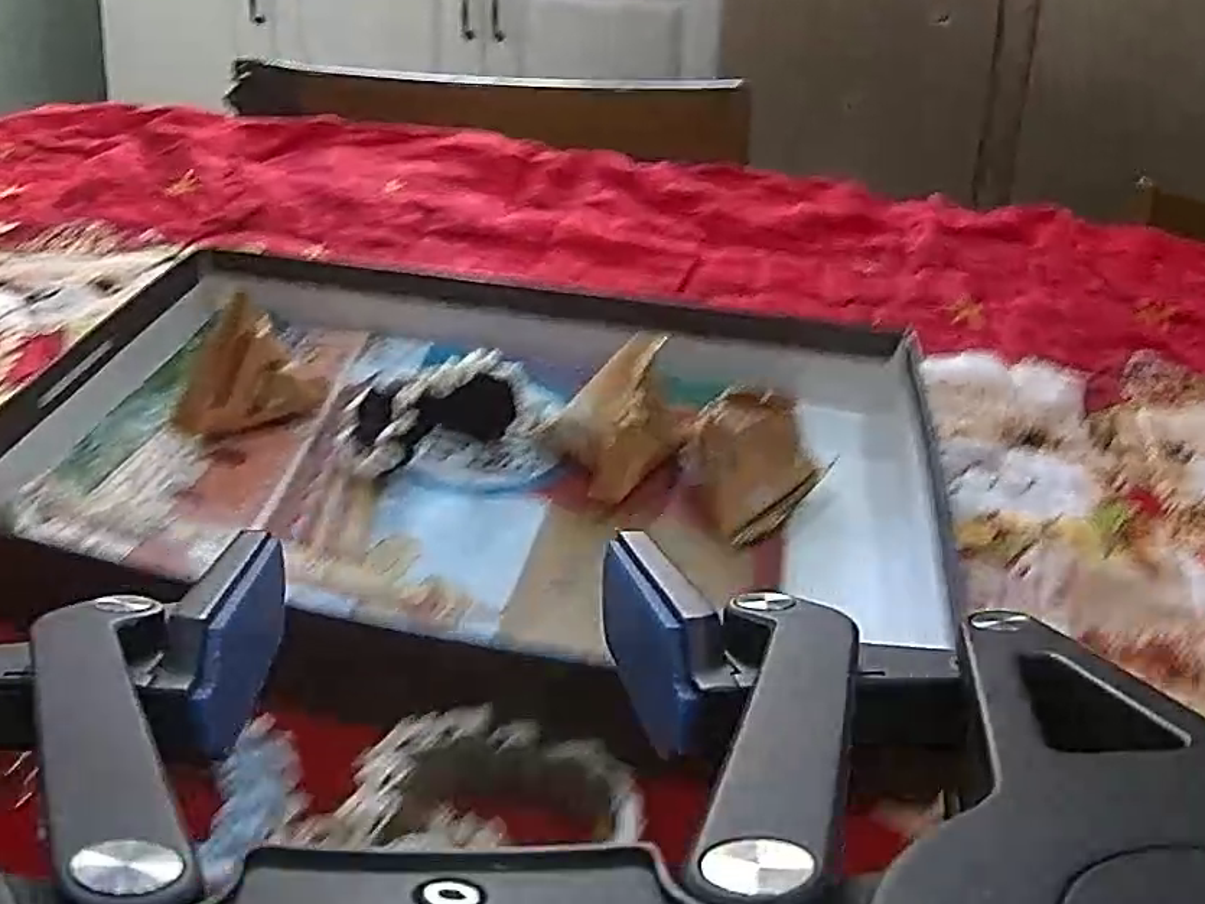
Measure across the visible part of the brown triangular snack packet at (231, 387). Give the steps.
Real size ≈ 5.0 cm
Edges: (184, 430), (281, 344)
Size in the image = sqrt((281 - 184)^2 + (430 - 344)^2) = 130 px
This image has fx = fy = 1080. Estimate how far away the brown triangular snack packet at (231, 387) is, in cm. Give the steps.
Distance = focal length * real size / size in the image = 1080 * 5.0 / 130 = 41.5 cm
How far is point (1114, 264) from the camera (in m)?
0.556
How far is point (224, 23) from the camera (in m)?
2.142
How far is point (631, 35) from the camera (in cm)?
185.3
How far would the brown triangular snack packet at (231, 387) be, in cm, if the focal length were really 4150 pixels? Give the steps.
Distance = focal length * real size / size in the image = 4150 * 5.0 / 130 = 159.6 cm
